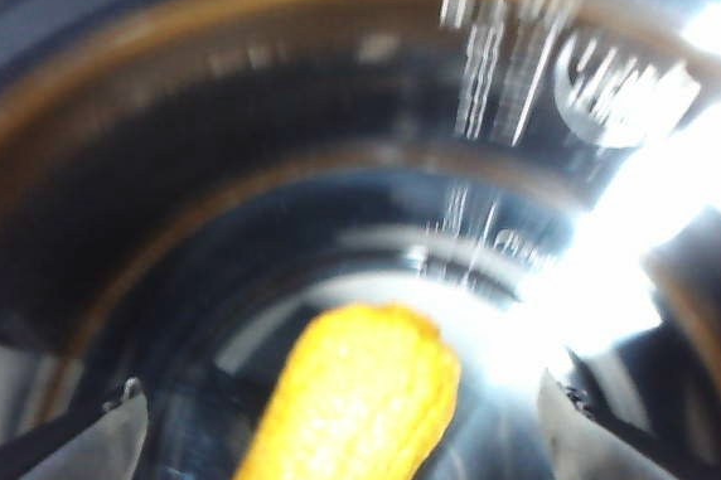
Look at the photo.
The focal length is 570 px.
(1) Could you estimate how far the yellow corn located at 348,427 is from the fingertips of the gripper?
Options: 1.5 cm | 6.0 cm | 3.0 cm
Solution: 1.5 cm
